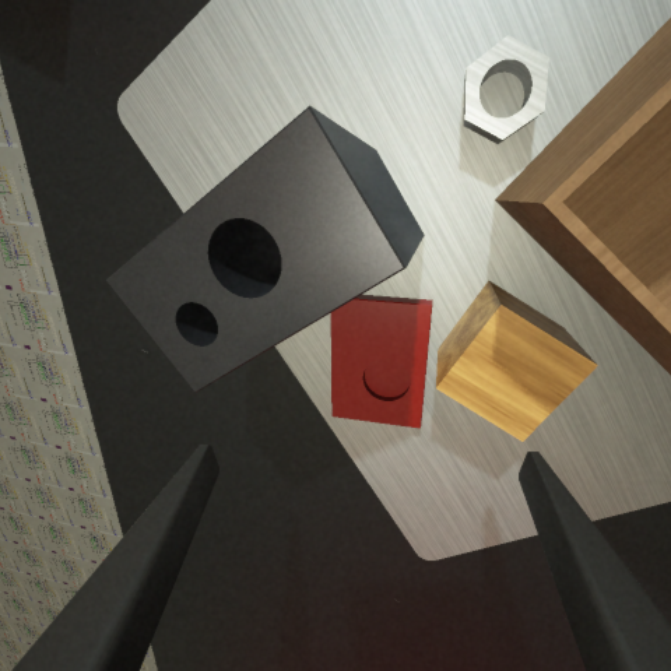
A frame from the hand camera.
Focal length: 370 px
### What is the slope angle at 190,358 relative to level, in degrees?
roughly 0 degrees

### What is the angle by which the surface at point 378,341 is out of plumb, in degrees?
roughly 90 degrees

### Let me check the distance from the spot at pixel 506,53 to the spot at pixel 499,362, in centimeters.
roughly 10.1 centimeters

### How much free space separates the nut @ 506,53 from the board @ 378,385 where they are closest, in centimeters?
roughly 6.5 centimeters

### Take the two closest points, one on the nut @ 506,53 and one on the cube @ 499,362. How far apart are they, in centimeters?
roughly 5.2 centimeters

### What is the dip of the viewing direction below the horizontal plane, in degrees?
roughly 64 degrees

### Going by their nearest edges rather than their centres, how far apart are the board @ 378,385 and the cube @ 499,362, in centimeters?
roughly 0.4 centimeters

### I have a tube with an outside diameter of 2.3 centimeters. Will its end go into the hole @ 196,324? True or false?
false

